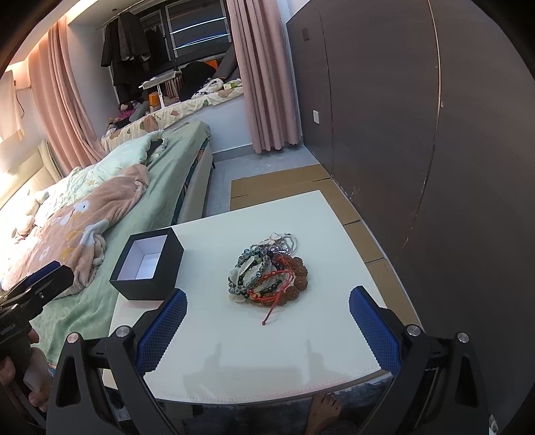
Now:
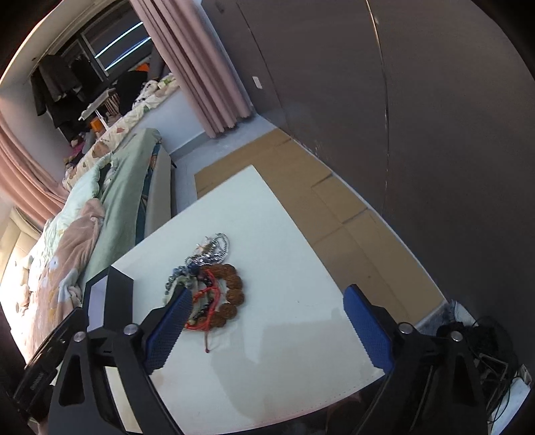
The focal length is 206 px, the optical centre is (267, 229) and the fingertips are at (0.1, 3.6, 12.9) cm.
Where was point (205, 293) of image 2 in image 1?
[276, 274]
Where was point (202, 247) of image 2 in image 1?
[272, 240]
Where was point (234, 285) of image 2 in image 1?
[303, 274]
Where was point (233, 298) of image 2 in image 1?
[301, 283]
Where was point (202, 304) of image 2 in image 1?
[270, 283]
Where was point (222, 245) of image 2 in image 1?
[289, 244]
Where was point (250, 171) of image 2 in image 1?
[317, 193]
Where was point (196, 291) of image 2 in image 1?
[269, 271]
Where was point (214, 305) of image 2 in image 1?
[285, 285]
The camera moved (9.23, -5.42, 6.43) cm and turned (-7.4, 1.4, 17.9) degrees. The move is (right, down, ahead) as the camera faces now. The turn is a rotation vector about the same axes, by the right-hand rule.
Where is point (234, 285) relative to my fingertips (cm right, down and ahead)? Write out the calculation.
Same point in image 1: (303, 274)
Lens distortion: small
Without the rotation = (303, 274) rotated by (7.4, -1.4, -17.9) degrees = (305, 235)
Disparity in x = 305 − 234 = 71 px
Pixels from centre = 305 − 267 = 38 px
Depth = (focal length × move right − pixels from centre × move ahead) ÷ disparity = (206 × 9.23 − 38 × 6.43) ÷ 71 = (1901.38 − 244.34) ÷ 71 = 1657.04 ÷ 71 = 23.3 cm
Right of the camera ≈ -3.9 cm
Down from the camera ≈ 6.5 cm
Offset = (right, down, depth) − fingertips = (-3.9, 6.5, 23.3) − (0.1, 3.6, 12.9) = (-4.0, 2.9, 10.4) cm
Would the fingertips close on that exact spot? no
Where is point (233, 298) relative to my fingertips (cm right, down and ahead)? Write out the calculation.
Same point in image 1: (301, 283)
Lens distortion: small
Without the rotation = (301, 283) rotated by (7.4, -1.4, -17.9) degrees = (306, 244)
Disparity in x = 306 − 233 = 73 px
Pixels from centre = 306 − 267 = 39 px
Depth = (focal length × move right − pixels from centre × move ahead) ÷ disparity = (206 × 9.23 − 39 × 6.43) ÷ 73 = (1901.38 − 250.77) ÷ 73 = 1650.61 ÷ 73 = 22.6 cm
Right of the camera ≈ -4.0 cm
Down from the camera ≈ 7.9 cm
Offset = (right, down, depth) − fingertips = (-4.0, 7.9, 22.6) − (0.1, 3.6, 12.9) = (-4.1, 4.3, 9.7) cm
Would the fingertips close on that exact spot? no
